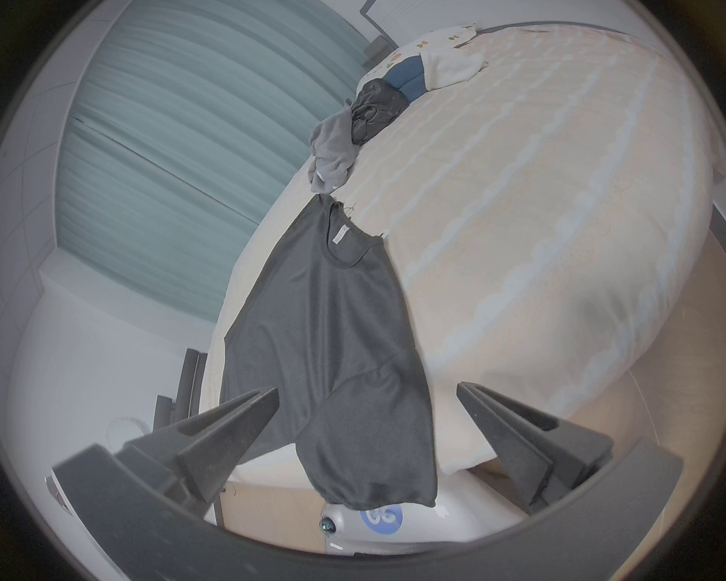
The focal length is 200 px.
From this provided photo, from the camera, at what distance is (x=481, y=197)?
0.15m

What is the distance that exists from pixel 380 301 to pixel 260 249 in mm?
805

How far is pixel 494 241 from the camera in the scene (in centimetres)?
13.2

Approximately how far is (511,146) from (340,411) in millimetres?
321

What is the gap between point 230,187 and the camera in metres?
1.32

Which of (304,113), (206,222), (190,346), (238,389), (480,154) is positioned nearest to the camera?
(480,154)

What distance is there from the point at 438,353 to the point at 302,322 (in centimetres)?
20.5

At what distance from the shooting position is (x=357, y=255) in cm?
24.8

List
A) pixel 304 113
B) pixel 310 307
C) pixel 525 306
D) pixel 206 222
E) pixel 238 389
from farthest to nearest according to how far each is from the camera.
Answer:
pixel 206 222, pixel 304 113, pixel 238 389, pixel 310 307, pixel 525 306

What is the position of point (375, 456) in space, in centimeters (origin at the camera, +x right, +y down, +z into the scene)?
(1.1, 13.2, 12.7)

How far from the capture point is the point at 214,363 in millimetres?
702

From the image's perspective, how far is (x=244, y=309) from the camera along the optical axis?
55.6 cm

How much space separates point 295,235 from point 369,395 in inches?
15.71

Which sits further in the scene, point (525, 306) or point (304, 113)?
point (304, 113)

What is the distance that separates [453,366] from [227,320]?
931mm

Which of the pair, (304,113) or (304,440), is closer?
(304,440)

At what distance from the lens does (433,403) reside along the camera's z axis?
0.398 ft

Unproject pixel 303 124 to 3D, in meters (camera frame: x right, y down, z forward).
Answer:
(-0.443, -1.245, 1.167)

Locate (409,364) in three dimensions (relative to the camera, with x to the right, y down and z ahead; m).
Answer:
(0.036, 0.057, 0.142)

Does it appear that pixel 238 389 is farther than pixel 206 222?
No

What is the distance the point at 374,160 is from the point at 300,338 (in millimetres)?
353

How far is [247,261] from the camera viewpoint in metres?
0.97

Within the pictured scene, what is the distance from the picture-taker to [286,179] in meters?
1.42
